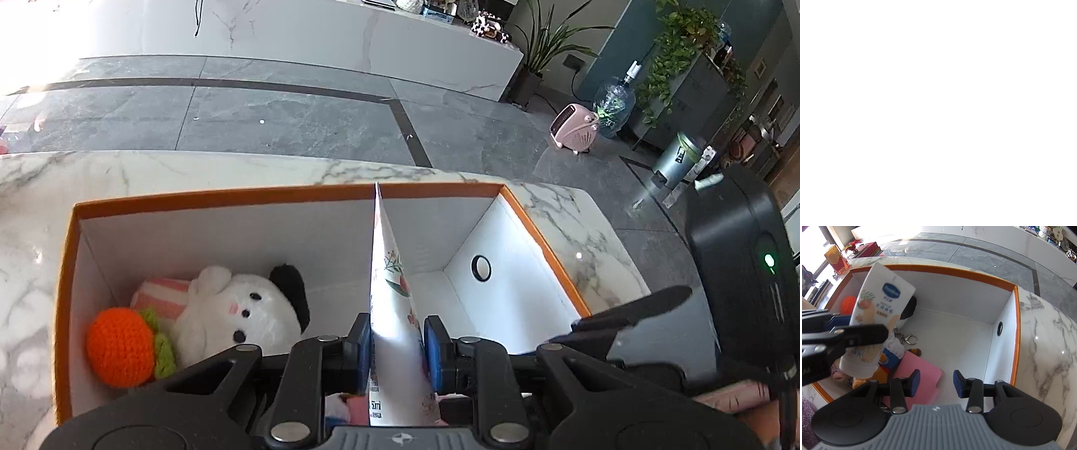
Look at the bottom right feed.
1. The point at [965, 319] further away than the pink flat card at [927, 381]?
Yep
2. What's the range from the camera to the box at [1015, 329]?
Approx. 11.9 cm
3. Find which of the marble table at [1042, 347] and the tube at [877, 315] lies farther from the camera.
The marble table
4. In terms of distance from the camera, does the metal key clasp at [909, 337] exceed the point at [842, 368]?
Yep
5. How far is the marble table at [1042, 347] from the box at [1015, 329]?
Approx. 17.3 cm
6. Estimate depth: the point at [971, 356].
Approx. 21.7 cm
